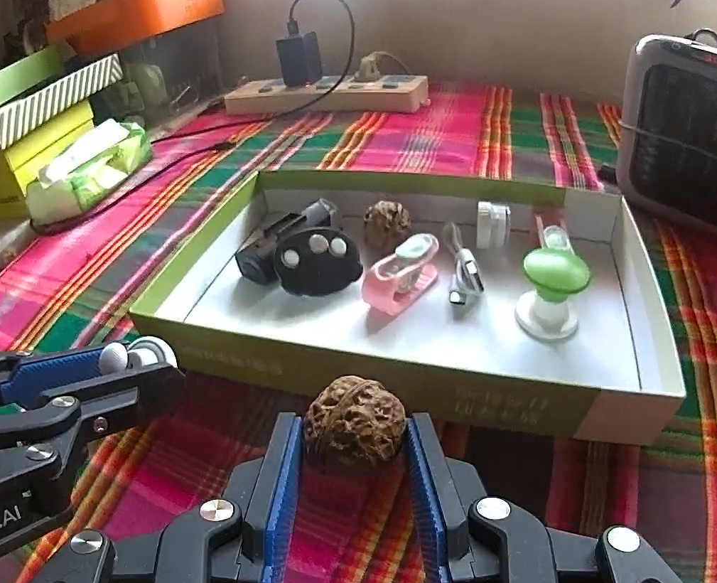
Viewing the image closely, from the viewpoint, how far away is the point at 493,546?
0.069 metres

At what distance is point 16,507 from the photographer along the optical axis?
64mm

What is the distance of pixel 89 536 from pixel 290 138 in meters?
0.418

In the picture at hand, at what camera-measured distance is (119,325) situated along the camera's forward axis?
0.791 ft

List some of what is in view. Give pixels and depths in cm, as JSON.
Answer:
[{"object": "brown walnut", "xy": [354, 421], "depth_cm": 10.8}, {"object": "box", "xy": [494, 402], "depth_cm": 15.2}, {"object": "gadget", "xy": [137, 357], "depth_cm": 13.7}, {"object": "grey fan heater", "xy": [697, 131], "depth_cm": 20.9}]

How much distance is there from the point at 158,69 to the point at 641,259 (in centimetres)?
63.0

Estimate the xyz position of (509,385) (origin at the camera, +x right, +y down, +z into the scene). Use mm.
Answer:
(53, 32, 144)

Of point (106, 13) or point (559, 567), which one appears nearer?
point (559, 567)

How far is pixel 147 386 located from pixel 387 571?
103 millimetres

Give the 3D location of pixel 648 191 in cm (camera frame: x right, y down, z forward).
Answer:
(20.6, -7.4, 25.6)

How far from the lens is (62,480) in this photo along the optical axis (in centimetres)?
7.5

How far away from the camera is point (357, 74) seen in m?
0.484

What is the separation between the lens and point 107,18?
0.443 meters

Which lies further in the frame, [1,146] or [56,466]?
[1,146]

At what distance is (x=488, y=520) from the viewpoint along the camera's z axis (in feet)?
0.238

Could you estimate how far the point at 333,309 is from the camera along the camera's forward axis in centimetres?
22.7

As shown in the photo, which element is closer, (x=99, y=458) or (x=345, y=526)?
(x=345, y=526)

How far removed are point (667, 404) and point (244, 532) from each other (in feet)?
0.478
